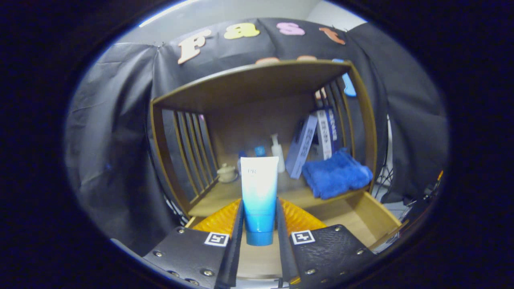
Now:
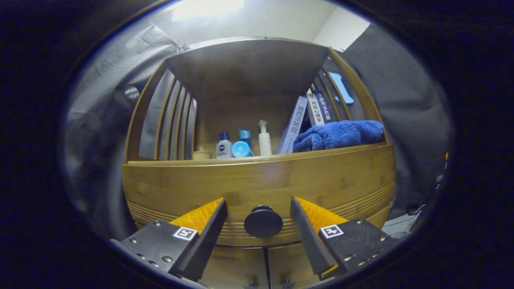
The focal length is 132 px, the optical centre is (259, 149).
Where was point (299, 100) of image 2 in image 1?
[309, 121]
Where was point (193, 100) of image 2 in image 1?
[200, 115]
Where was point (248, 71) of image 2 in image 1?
[252, 88]
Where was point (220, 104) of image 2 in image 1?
[228, 114]
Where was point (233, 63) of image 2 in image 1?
[233, 86]
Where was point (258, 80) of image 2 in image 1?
[264, 92]
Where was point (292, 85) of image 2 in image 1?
[301, 87]
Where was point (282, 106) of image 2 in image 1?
[290, 109]
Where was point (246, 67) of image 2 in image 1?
[249, 86]
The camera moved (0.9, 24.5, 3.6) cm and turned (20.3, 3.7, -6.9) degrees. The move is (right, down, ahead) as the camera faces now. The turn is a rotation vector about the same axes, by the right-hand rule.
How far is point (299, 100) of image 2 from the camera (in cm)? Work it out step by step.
In image 1: (309, 121)
Lens distortion: too large to triangulate
Depth by eye ~ 39.1 cm
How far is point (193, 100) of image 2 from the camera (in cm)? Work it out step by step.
In image 1: (200, 115)
Lens distortion: too large to triangulate
Depth by eye ~ 52.7 cm
